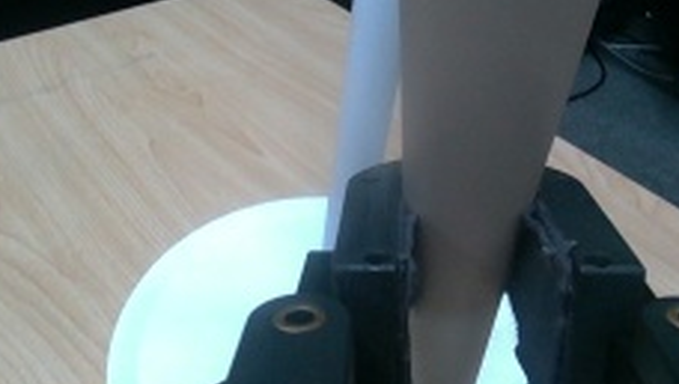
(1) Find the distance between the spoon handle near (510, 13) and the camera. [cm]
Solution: 6.6 centimetres.
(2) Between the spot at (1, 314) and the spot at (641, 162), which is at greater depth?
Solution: The spot at (641, 162).
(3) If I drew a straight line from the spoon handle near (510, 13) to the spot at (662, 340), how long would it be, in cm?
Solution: 3.7 centimetres.
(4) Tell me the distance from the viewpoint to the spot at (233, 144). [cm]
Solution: 45.5 centimetres.
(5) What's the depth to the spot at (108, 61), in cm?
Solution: 52.4 centimetres.
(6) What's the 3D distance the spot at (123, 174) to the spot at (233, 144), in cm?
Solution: 7.4 centimetres.
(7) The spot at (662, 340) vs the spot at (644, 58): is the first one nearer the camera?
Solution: Yes.
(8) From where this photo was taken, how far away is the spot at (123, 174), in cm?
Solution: 42.5 centimetres.
